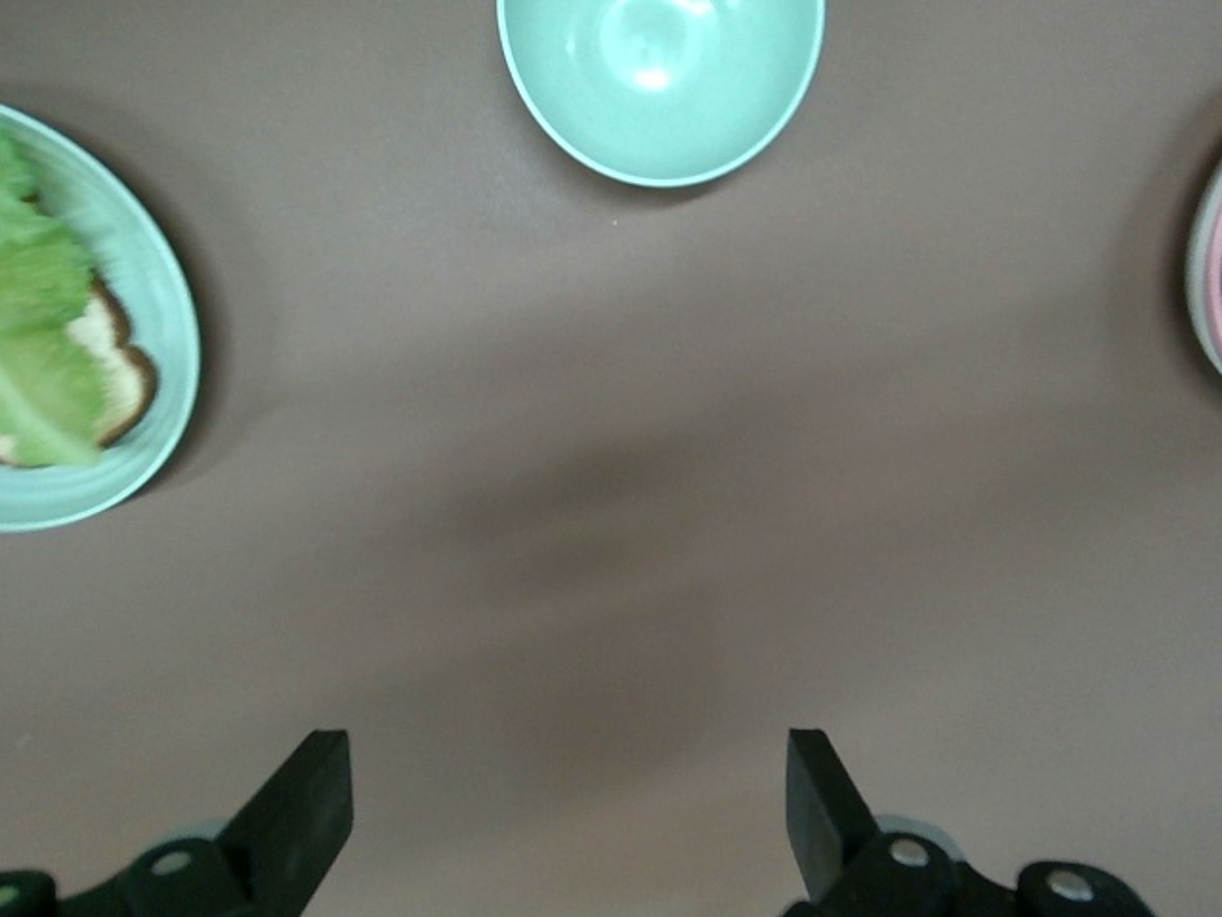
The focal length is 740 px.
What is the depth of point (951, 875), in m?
0.099
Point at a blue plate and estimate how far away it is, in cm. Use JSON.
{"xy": [663, 94], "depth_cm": 35.1}
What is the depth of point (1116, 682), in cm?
48.3
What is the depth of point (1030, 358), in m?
0.413
